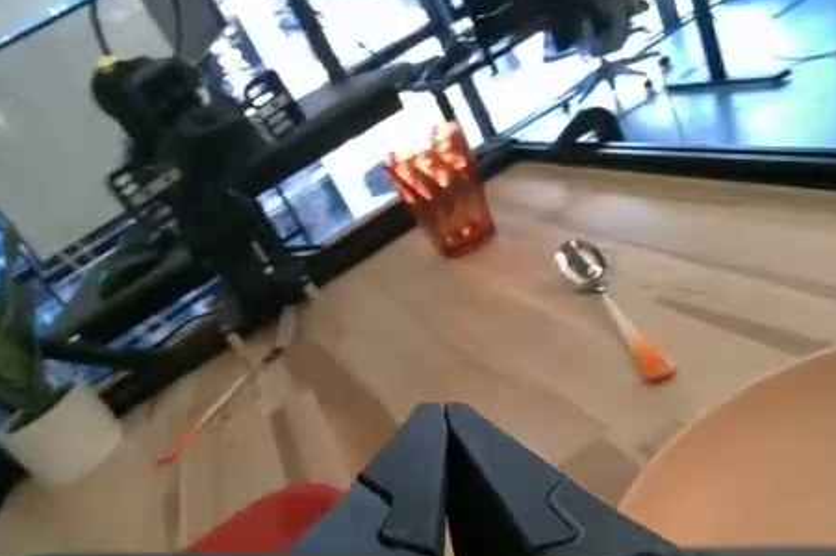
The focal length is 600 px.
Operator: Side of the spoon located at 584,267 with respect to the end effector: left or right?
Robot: right
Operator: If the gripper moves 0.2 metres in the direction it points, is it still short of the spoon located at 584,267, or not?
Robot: Yes.
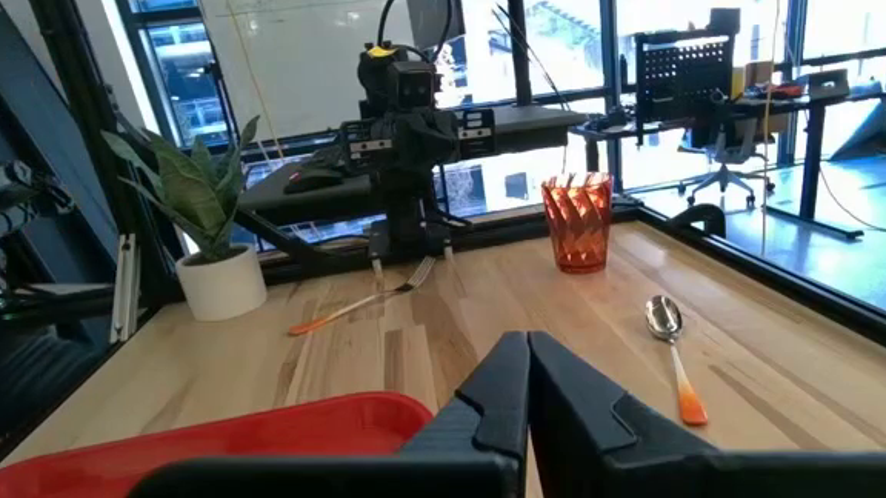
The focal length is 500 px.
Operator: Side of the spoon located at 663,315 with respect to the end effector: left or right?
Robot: right
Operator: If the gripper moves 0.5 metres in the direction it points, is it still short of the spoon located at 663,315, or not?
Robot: No.
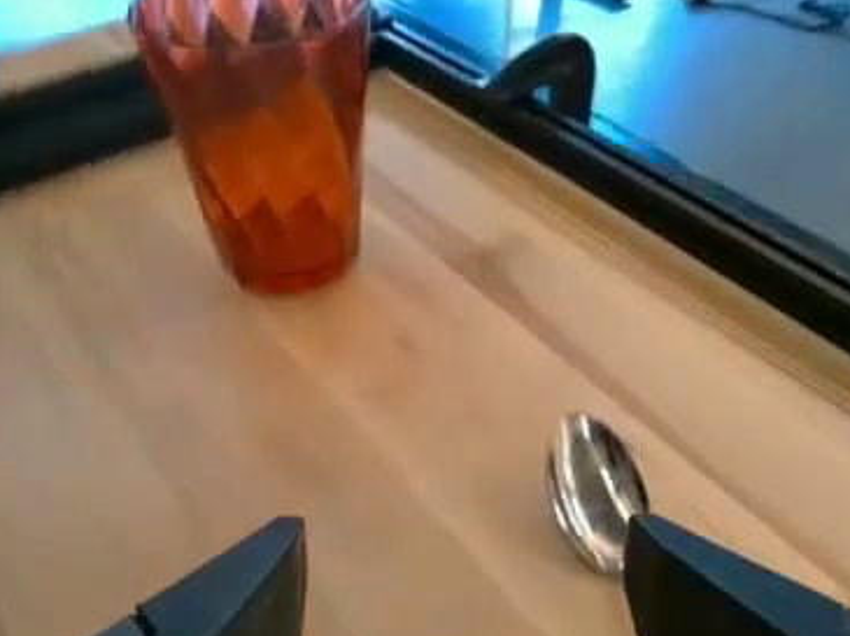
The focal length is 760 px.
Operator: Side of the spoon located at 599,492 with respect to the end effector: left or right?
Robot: right
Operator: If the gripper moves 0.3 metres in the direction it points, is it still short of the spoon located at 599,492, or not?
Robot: No.
